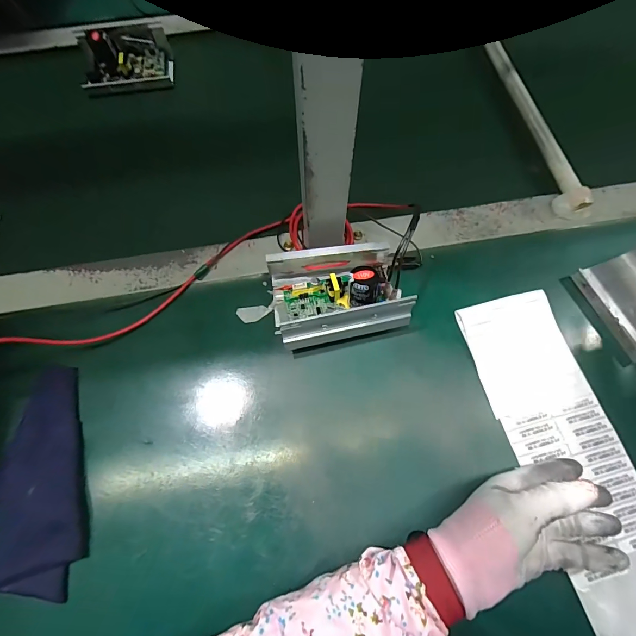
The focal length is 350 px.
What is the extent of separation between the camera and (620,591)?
292 millimetres

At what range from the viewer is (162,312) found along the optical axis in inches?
15.44

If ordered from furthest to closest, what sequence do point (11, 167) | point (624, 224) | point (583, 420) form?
point (11, 167) > point (624, 224) > point (583, 420)

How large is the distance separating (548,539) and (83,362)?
0.472m

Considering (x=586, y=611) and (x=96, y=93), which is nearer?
(x=586, y=611)

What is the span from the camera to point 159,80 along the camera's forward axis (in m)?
0.531

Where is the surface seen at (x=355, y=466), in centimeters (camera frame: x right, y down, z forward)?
(3.6, 14.5, 34.1)

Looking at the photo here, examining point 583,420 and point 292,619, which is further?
point 583,420

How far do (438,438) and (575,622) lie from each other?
0.561 ft

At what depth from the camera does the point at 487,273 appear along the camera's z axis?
40.6cm

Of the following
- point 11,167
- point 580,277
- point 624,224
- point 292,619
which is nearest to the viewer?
point 292,619

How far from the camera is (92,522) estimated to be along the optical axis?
0.317 m

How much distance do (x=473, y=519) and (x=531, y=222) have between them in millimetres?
350

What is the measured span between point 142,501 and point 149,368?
0.425 ft

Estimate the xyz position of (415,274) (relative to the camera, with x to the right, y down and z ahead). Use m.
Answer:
(0.114, -0.051, 0.409)

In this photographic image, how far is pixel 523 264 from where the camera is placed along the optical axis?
41.1 centimetres

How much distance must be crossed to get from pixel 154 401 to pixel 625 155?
5.182ft

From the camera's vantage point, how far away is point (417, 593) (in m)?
0.242

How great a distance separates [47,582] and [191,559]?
0.121 meters

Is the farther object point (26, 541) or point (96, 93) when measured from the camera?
point (96, 93)

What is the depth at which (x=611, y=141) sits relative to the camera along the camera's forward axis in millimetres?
1153

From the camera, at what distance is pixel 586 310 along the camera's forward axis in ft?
1.267

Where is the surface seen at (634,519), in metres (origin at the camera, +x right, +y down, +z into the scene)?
(0.285, 0.182, 0.315)
